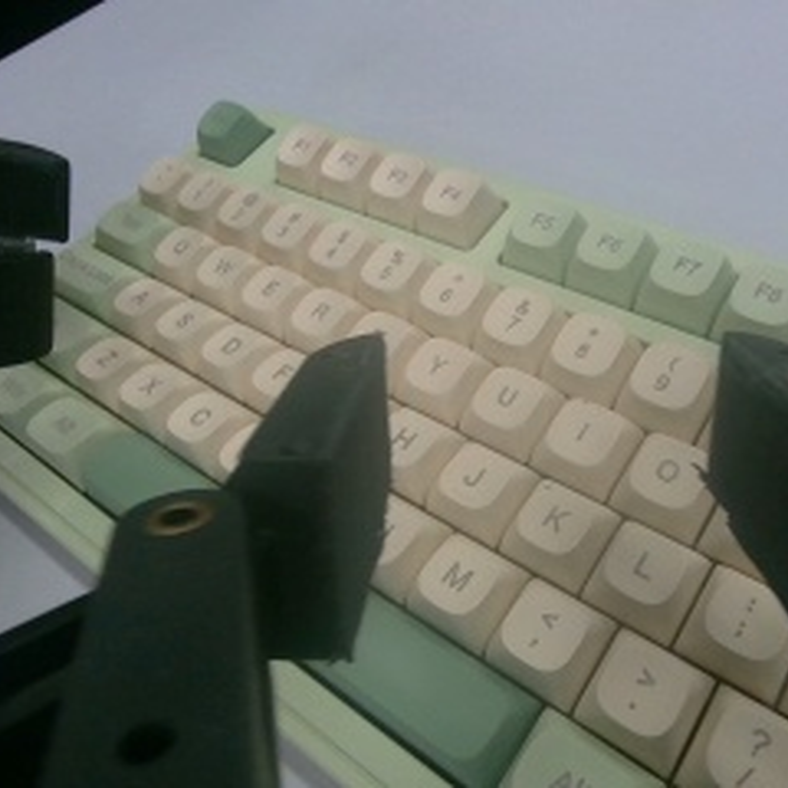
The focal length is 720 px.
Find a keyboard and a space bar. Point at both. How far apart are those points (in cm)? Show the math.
Keyboard: pixel (582, 655), depth ~ 12.0 cm
Space bar: pixel (431, 697), depth ~ 12.2 cm
Difference in the image plane ~ 2.7 cm
Depth difference = 12.2 - 12.0 = 0.2 cm
Straight-line distance = sqrt(difference in the image plane**2 + depth difference**2) = sqrt(2.7**2 + 0.2**2) = 2.7 cm
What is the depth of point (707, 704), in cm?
11.6
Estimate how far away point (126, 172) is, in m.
0.293
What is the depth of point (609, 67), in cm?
28.7
